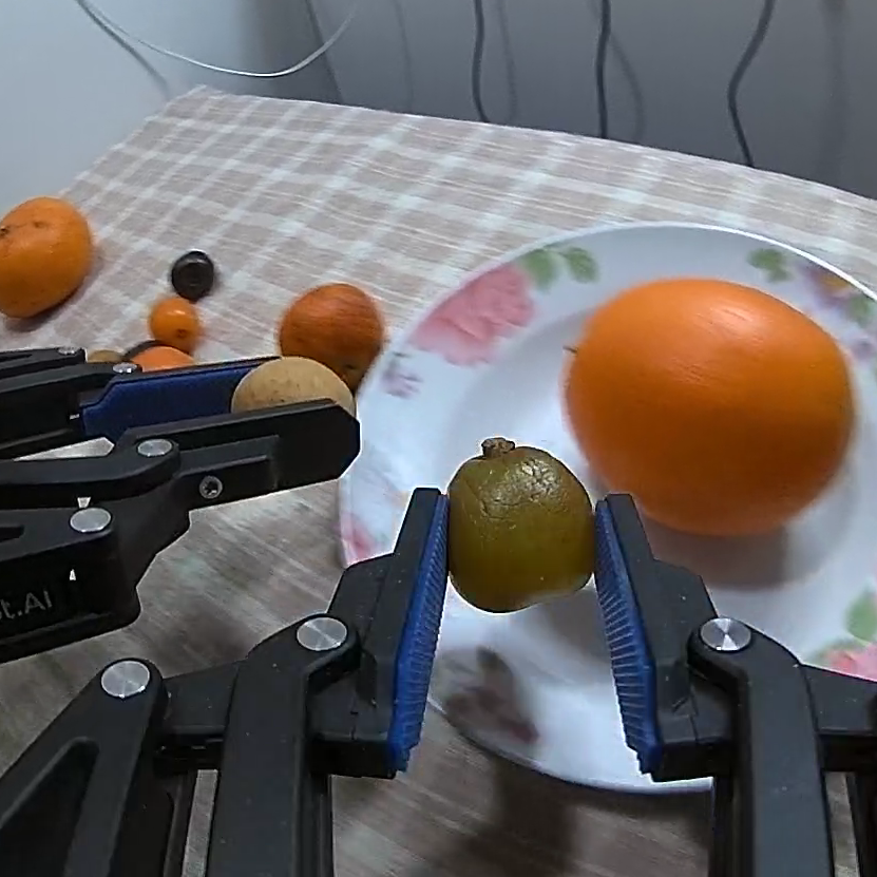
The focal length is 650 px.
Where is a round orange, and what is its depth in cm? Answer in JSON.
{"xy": [706, 397], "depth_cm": 13.9}
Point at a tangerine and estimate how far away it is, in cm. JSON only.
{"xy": [330, 325], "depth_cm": 21.6}
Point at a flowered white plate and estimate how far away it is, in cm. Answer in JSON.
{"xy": [858, 583], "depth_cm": 14.6}
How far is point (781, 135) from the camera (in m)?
0.450
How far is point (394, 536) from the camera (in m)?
0.166
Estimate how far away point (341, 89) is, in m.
0.640
